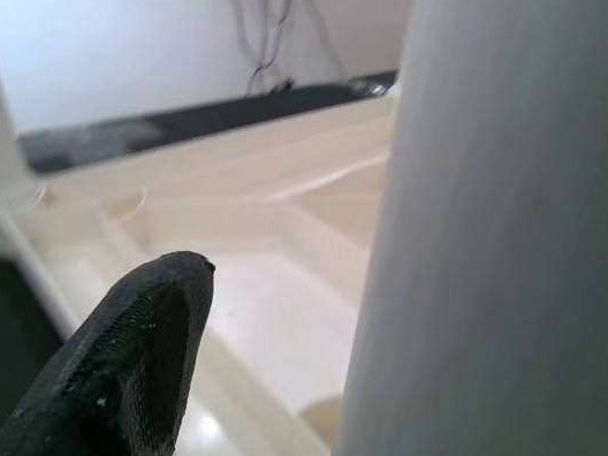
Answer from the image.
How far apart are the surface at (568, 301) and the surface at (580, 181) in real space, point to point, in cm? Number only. 1.3
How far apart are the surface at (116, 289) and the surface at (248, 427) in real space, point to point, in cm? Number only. 13.9
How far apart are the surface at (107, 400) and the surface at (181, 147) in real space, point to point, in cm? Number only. 34.7
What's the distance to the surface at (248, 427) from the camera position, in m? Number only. 0.199
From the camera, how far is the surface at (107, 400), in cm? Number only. 6.2
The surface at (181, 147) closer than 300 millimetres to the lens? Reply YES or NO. NO.
